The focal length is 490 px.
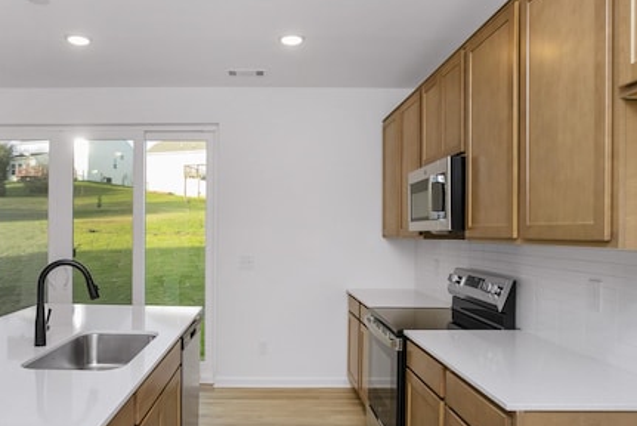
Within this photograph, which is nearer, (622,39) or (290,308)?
(622,39)

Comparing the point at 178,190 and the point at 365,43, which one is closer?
the point at 365,43

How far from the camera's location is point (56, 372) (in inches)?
62.3

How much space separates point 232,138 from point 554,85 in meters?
2.89

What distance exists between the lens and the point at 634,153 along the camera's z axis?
4.92 feet

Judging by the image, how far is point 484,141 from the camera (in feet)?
7.54

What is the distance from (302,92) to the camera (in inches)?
169

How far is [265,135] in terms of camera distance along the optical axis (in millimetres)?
4240

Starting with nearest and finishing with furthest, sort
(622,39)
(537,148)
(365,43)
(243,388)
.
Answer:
1. (622,39)
2. (537,148)
3. (365,43)
4. (243,388)

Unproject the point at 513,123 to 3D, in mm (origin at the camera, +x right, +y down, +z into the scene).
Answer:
(765, -350, 2037)

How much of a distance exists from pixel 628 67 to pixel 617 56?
65 mm

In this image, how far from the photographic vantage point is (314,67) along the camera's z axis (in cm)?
374

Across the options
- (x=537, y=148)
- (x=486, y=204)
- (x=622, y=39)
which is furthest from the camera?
(x=486, y=204)

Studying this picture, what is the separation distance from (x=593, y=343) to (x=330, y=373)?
2508 millimetres

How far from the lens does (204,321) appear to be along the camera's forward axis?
417 centimetres

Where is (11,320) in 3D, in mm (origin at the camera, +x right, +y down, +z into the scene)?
(-1626, 566, 2407)

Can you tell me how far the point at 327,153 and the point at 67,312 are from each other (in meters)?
2.46

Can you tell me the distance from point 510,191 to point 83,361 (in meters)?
2.08

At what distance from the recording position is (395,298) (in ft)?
12.4

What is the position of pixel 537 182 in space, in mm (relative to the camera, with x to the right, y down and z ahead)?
(797, -108, 1889)

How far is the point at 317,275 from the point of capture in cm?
425

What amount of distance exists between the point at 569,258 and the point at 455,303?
987 millimetres

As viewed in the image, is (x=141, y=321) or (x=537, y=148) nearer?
(x=537, y=148)
